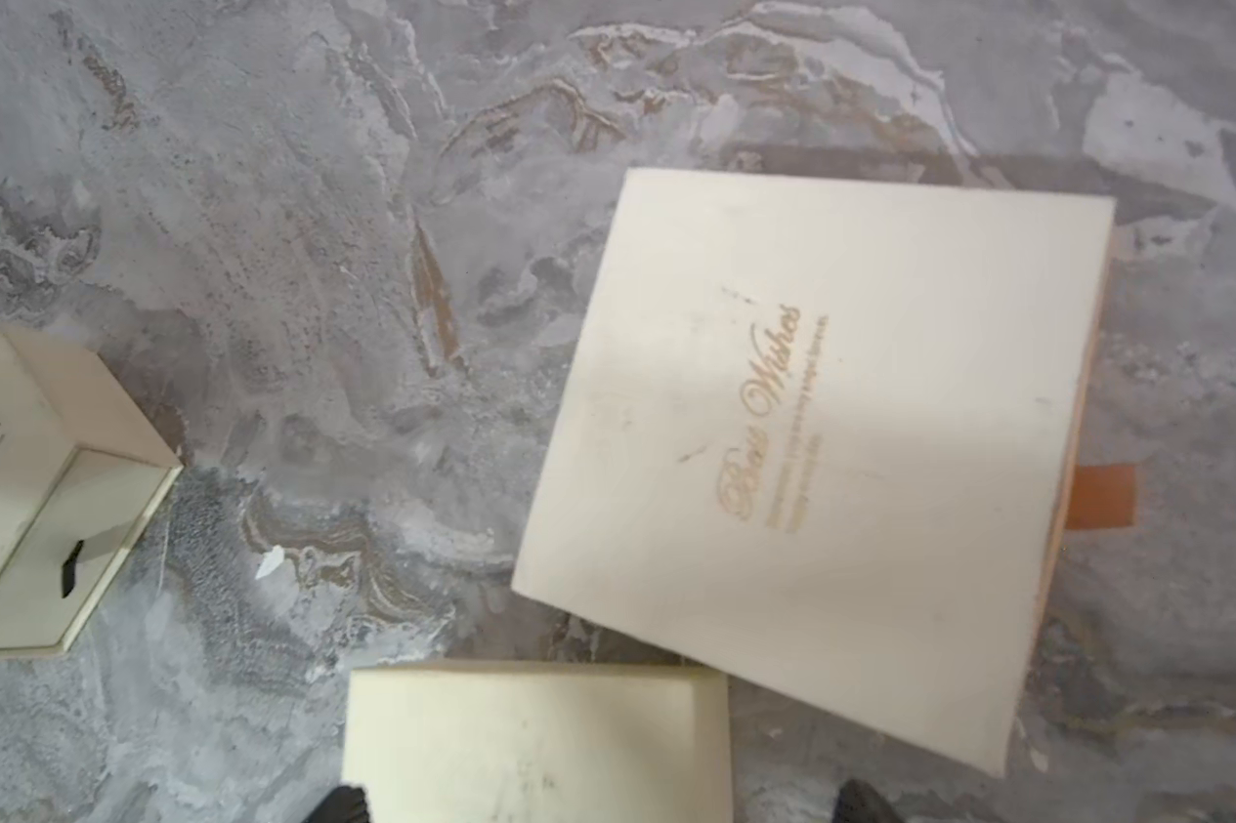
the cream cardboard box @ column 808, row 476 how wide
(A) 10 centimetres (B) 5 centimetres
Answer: A
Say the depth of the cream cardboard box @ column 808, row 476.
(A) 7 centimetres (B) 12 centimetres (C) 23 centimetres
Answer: B
